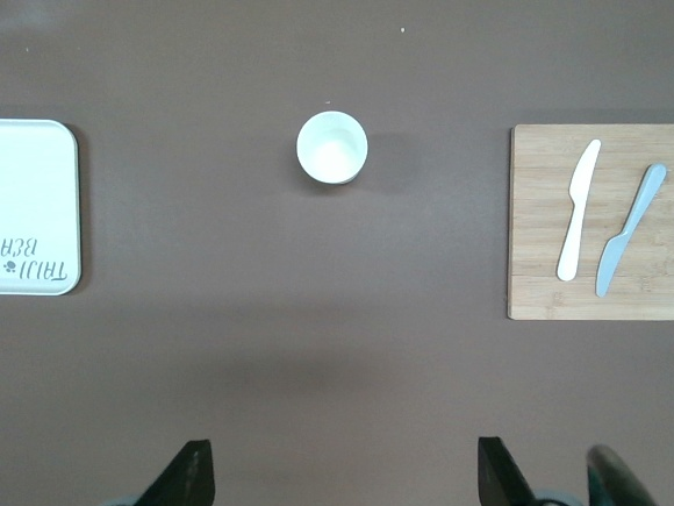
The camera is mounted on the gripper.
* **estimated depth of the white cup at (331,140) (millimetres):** 525
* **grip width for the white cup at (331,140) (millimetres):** 80
